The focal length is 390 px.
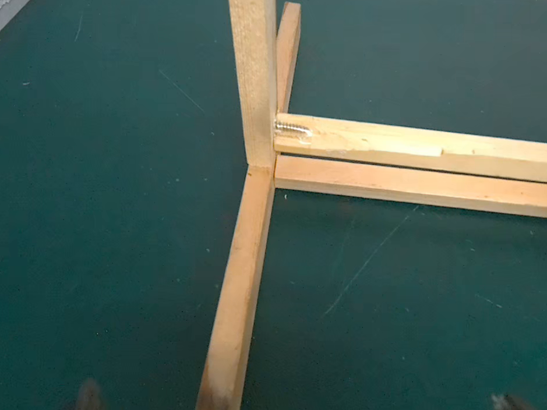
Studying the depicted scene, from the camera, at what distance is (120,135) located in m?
0.231

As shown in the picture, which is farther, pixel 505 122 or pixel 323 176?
pixel 505 122

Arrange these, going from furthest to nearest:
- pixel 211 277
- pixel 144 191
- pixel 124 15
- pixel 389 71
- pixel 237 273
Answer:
pixel 124 15 > pixel 389 71 > pixel 144 191 > pixel 211 277 > pixel 237 273

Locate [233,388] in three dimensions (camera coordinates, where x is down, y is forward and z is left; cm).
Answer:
(5.8, 13.6, 1.3)

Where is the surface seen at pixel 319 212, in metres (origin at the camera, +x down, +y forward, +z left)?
(0.003, 0.200, -0.024)

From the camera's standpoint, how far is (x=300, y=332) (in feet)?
0.547

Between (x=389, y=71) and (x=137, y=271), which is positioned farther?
(x=389, y=71)

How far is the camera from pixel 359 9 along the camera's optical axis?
0.310 meters

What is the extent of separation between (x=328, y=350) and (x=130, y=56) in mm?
222

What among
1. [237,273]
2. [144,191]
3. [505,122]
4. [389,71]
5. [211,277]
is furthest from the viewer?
[389,71]

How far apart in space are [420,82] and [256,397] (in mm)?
212

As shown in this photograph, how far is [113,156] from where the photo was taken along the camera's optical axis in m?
0.221

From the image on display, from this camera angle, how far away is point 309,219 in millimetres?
197

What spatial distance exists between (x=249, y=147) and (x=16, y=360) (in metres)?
0.123

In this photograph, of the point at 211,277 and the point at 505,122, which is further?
the point at 505,122

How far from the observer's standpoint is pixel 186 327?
16.9 centimetres

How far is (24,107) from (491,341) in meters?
0.279

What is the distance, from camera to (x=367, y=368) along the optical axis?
0.158m

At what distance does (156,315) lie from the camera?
0.563 ft

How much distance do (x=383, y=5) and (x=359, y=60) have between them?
76 mm

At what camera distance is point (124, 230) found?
7.67 inches

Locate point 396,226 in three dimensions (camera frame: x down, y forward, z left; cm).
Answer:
(1.0, 19.5, -6.3)

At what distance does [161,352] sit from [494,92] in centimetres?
25.0
